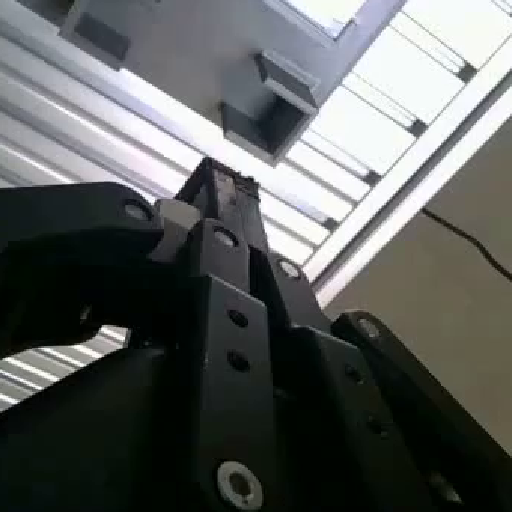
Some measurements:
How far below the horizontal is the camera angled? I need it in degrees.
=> 54
